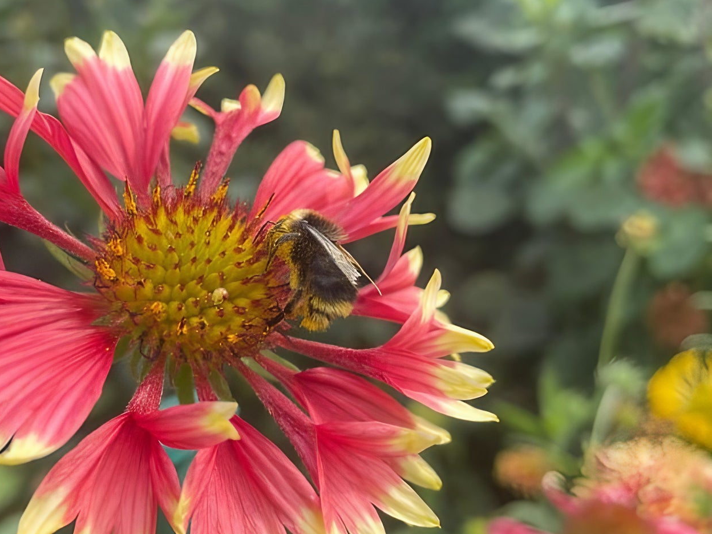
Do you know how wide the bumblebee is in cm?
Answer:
roughly 0.8 cm
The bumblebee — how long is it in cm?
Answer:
roughly 1.4 cm
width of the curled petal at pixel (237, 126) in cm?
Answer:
roughly 0.9 cm
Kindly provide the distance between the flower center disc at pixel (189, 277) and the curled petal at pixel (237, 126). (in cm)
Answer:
roughly 2.2 cm
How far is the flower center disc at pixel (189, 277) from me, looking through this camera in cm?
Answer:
roughly 15.7 cm
